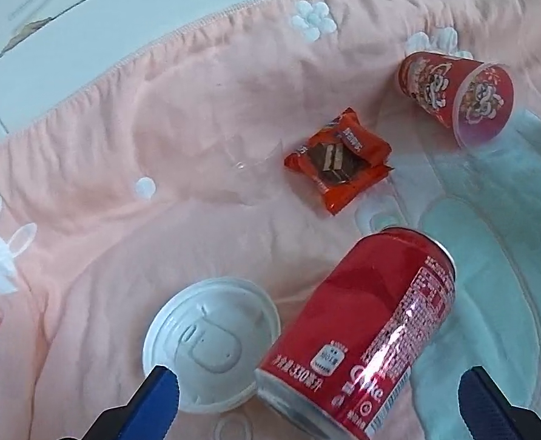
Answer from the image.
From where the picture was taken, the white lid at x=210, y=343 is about 23.2 centimetres away.
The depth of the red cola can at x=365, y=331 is 15.0 centimetres.
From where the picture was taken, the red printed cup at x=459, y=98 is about 25.8 centimetres away.
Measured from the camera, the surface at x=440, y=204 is 26.7 centimetres away.
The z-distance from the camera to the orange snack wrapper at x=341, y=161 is 29.7 centimetres.
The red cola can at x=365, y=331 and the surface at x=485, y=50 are 36.0 centimetres apart.
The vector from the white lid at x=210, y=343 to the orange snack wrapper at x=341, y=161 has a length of 17.2 centimetres.
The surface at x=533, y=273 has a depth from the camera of 20.1 centimetres.
